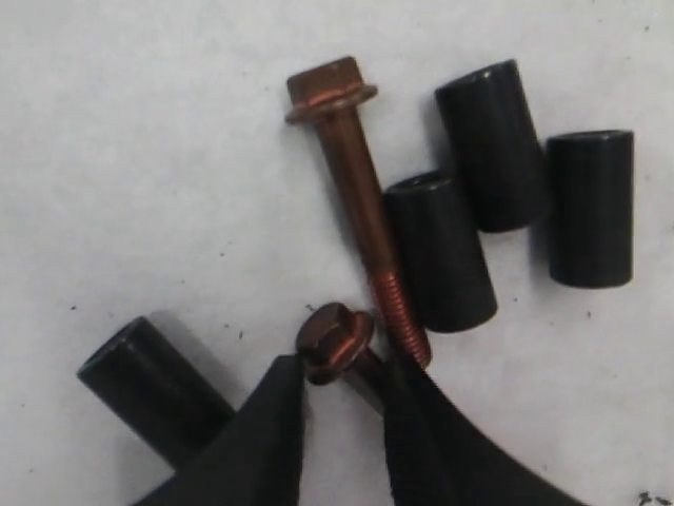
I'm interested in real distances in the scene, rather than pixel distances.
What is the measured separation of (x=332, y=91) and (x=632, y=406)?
11.1 centimetres

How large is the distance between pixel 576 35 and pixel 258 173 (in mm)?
74

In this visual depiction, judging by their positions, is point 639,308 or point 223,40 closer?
point 223,40

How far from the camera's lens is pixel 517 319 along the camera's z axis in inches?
4.95

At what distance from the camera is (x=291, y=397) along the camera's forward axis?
3.66 inches

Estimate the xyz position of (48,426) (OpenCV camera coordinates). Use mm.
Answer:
(-69, 45, 119)

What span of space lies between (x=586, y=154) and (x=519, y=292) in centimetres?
3.7

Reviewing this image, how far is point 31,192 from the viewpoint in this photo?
0.11 metres

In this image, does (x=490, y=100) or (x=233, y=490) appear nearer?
(x=233, y=490)

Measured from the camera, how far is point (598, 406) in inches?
5.26

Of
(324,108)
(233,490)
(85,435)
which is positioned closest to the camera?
(233,490)

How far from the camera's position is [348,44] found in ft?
0.35

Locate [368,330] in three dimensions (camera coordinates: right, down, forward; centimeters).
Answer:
(0.4, 2.2, 11.4)

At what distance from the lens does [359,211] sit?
0.342ft

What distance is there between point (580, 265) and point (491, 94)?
4.1 cm

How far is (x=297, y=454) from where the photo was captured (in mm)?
99

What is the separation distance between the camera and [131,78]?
0.342ft

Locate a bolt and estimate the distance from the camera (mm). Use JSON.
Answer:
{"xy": [335, 339], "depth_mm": 110}
